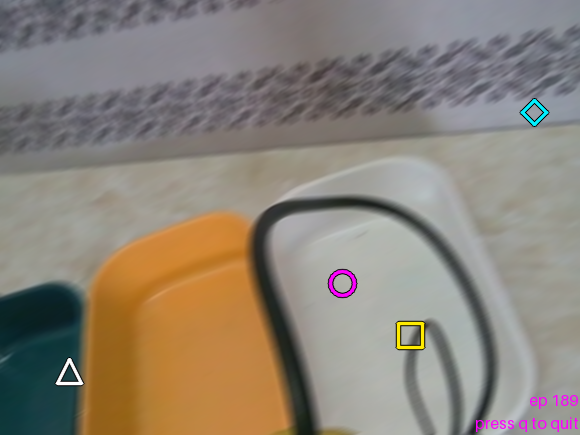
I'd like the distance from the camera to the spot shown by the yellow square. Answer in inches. 16.1 in.
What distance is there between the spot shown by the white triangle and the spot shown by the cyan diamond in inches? 20.0 in.
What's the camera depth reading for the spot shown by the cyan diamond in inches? 19.4 in.
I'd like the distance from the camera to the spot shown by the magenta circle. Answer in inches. 18.0 in.
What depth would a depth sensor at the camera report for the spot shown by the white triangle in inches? 18.9 in.
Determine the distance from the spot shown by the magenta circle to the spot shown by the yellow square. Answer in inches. 3.1 in.
